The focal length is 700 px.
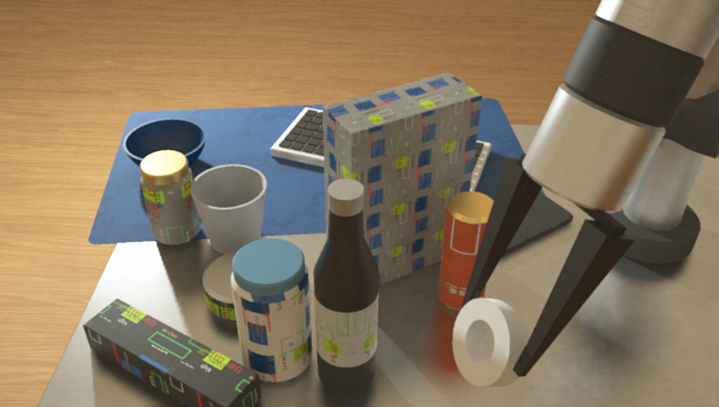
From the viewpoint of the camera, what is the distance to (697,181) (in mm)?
995

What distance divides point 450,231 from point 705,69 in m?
0.308

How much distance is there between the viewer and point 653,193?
0.827m

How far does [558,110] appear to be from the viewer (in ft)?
1.430

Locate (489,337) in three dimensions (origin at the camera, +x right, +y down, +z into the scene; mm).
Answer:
(141, 145, 763)

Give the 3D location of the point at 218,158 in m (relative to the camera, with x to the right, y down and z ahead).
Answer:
(-0.207, -0.067, 1.032)

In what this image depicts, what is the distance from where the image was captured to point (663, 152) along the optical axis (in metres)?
0.795

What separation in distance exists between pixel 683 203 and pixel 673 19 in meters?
0.505

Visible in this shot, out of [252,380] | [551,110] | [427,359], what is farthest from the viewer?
[427,359]

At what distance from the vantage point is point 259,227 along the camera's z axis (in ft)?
2.836

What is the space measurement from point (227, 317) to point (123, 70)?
7.003ft

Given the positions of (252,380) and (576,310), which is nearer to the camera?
(576,310)

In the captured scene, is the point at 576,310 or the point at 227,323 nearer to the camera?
the point at 576,310

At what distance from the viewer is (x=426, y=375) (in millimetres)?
721

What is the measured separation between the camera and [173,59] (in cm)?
274.6

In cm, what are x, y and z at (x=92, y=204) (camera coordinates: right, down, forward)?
(-76.2, 0.4, 201.2)

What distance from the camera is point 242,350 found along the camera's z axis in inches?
27.80

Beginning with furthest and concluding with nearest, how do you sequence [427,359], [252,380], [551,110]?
[427,359] → [252,380] → [551,110]

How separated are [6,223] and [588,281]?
1.873 meters

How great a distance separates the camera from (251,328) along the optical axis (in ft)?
2.179

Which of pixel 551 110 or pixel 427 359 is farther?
pixel 427 359

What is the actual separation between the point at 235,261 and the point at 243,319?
0.057 metres

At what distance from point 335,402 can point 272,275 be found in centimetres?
15.2
